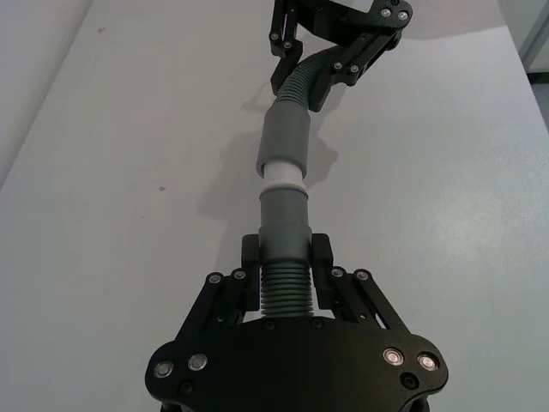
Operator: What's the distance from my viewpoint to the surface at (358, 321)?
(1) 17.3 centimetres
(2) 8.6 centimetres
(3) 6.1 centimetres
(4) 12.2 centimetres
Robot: 4
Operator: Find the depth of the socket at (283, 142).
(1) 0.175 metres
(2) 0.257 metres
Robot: 1
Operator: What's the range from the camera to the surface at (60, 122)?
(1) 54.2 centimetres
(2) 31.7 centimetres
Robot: 2
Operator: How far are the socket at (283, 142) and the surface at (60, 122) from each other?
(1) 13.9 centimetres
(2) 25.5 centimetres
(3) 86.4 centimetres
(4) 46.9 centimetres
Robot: 2
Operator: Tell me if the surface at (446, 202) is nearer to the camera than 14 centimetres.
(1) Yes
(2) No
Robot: 2
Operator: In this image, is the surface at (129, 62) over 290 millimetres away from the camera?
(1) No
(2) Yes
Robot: 2
